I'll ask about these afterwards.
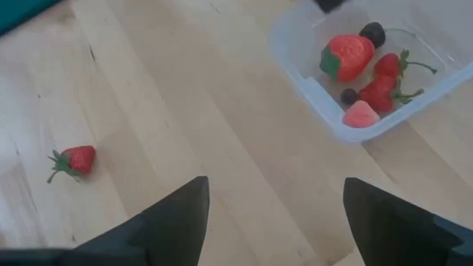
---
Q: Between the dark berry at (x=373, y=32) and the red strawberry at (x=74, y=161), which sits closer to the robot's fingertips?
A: The dark berry.
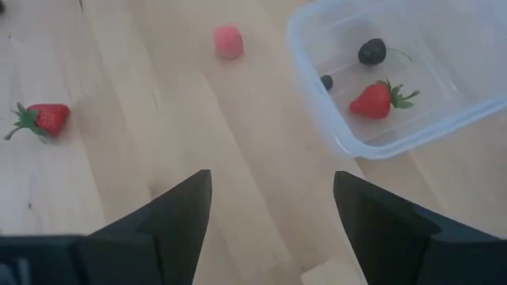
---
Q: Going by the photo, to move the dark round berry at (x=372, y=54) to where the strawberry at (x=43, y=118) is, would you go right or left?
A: Left.
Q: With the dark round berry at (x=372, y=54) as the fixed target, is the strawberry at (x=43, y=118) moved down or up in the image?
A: Up.
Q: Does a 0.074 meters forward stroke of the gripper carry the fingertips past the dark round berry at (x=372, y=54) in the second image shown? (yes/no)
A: No.
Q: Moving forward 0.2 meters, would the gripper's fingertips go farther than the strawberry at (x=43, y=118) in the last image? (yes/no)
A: Yes.
